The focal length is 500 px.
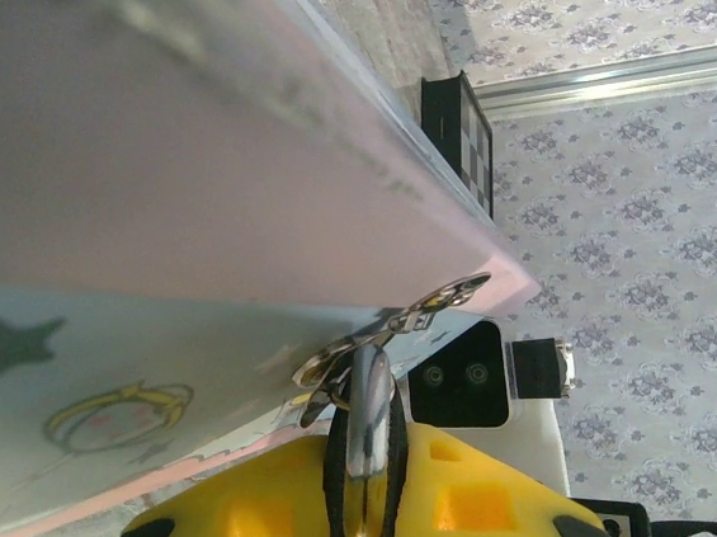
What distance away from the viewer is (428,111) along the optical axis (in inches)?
19.82

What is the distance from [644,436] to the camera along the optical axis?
601 millimetres

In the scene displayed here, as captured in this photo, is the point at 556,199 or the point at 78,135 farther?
the point at 556,199

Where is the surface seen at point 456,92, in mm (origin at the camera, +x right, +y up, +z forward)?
(97, 175, 497)

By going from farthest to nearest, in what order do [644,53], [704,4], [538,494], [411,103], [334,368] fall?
1. [644,53]
2. [704,4]
3. [411,103]
4. [334,368]
5. [538,494]

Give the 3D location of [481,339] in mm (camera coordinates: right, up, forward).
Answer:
(48, -28, 196)

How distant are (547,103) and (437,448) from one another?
759 millimetres

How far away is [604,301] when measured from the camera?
65.6 centimetres

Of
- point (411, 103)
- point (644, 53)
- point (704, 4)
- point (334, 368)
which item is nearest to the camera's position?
point (334, 368)

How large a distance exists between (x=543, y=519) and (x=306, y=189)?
0.05 meters

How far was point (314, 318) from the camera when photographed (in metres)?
0.07

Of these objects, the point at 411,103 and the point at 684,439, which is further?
the point at 684,439

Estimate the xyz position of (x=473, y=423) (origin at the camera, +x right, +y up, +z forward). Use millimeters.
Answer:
(45, -60, 192)

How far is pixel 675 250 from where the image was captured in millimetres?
638

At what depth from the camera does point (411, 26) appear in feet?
1.59

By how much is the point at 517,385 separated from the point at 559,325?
51.9 cm

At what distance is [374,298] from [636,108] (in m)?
0.76

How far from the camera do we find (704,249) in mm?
625

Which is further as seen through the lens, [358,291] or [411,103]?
[411,103]

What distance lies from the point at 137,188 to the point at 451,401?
0.578 feet

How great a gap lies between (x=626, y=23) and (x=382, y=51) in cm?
39.6

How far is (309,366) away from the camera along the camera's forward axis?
0.09 m

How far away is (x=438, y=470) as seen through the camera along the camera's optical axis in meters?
0.07
